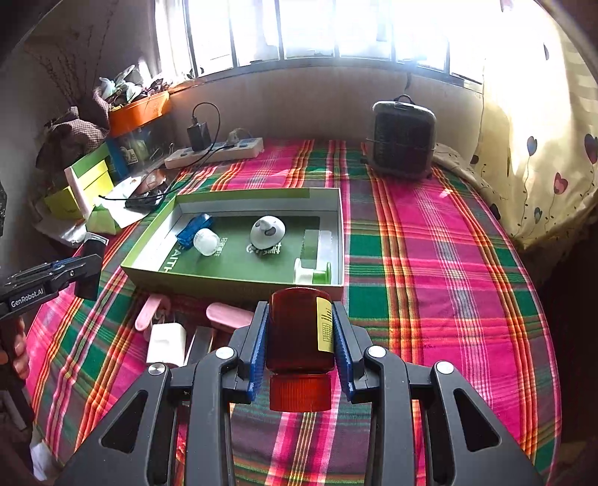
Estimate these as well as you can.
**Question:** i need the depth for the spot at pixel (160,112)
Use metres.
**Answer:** Its depth is about 0.508 m.

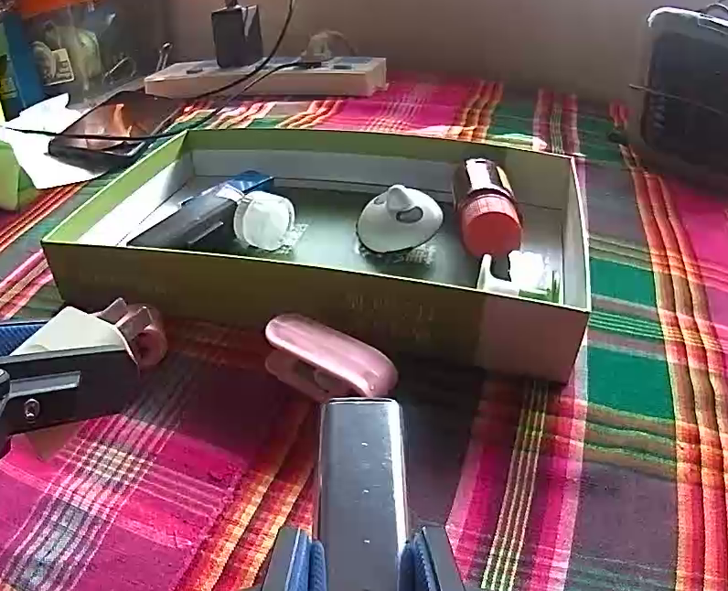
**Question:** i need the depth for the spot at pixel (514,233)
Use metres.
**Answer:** Its depth is about 0.255 m.

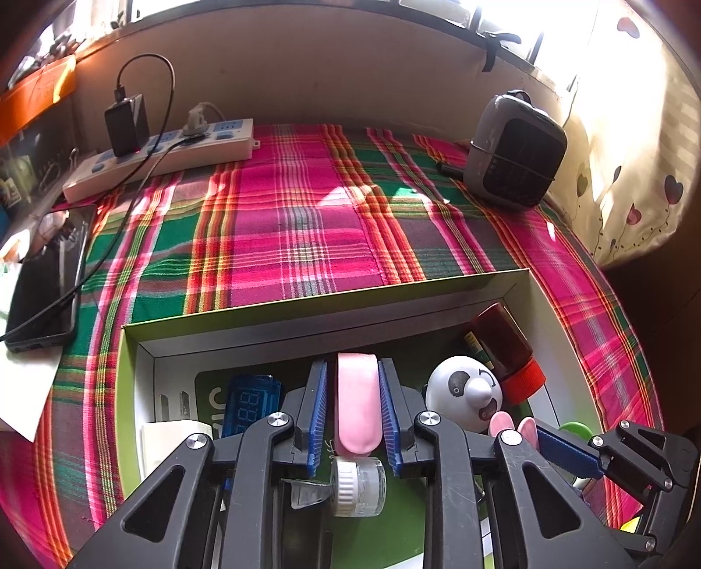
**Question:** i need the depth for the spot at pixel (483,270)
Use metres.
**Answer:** Its depth is about 0.203 m.

